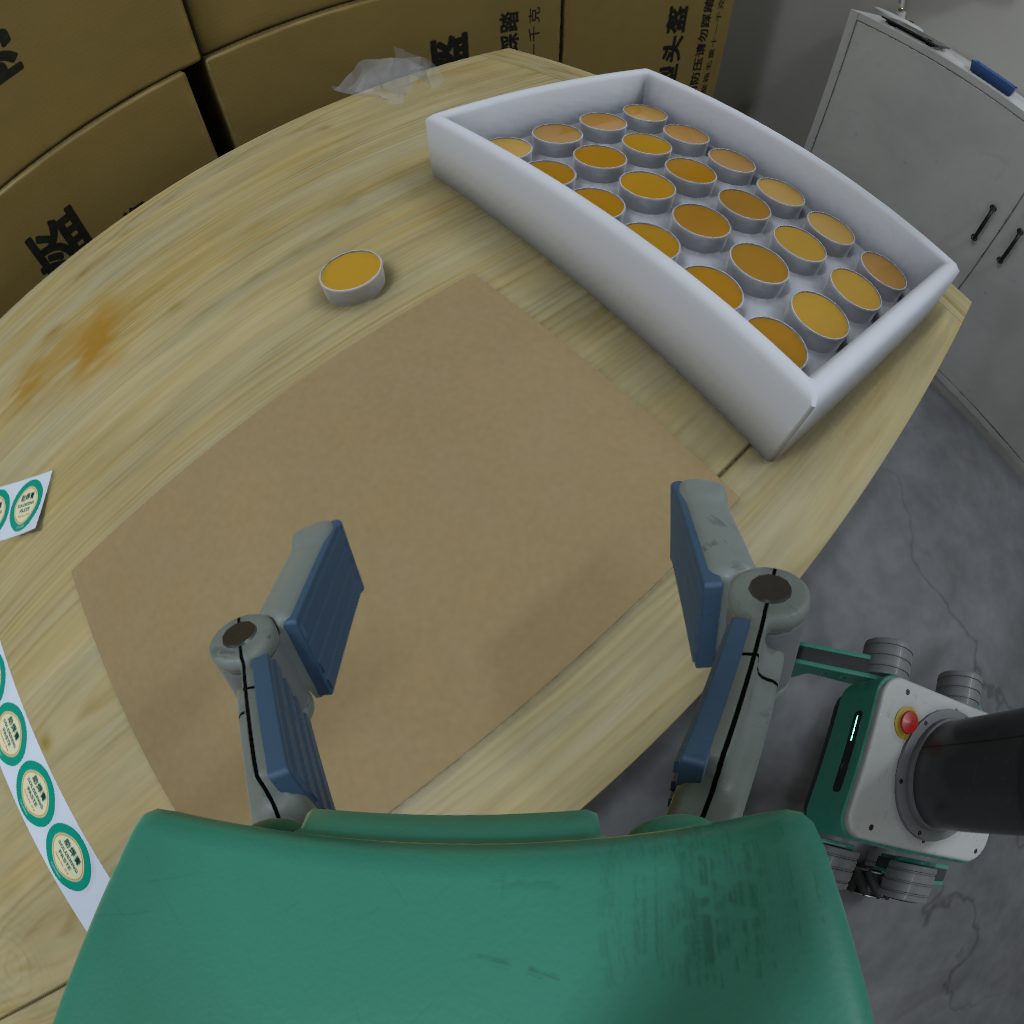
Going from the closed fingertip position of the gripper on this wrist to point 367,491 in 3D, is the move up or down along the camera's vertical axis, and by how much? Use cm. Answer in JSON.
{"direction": "up", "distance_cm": 2.3}

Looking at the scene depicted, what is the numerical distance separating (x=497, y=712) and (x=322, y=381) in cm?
24.3

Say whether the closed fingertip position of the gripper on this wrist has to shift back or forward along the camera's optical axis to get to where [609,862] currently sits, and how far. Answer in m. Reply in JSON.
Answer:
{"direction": "back", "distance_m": 0.090}

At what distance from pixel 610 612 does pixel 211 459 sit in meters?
0.274

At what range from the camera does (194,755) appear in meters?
0.240

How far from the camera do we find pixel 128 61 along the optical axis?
1.210 feet

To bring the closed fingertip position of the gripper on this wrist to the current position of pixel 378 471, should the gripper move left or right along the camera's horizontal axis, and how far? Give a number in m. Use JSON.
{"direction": "left", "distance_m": 0.079}

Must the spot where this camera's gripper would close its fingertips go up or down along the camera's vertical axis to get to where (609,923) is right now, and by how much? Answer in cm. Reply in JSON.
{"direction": "down", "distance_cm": 2.1}

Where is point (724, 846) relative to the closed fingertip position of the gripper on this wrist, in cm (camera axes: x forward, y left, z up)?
(-9.1, -1.9, -1.7)

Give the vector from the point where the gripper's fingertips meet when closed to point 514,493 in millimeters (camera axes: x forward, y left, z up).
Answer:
(176, -3, 21)

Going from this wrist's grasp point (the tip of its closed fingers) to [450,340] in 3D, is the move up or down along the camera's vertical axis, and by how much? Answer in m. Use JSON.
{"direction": "up", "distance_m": 0.129}

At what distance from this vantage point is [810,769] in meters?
0.878

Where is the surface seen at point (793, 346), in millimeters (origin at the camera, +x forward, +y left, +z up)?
(314, -192, 113)

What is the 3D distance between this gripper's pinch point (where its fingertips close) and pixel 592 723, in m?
0.165

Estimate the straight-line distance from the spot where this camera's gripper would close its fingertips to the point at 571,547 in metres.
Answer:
0.166

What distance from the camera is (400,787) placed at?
9.36 inches

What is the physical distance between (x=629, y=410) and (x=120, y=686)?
1.213 feet

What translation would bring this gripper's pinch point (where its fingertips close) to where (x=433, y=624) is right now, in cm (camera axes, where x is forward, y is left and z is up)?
(14.6, 4.0, -4.9)

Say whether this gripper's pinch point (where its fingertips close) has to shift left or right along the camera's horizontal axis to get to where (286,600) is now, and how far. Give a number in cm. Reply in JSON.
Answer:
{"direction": "left", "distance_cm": 4.5}

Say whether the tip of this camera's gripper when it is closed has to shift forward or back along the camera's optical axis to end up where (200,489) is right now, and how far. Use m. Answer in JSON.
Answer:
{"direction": "forward", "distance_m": 0.181}
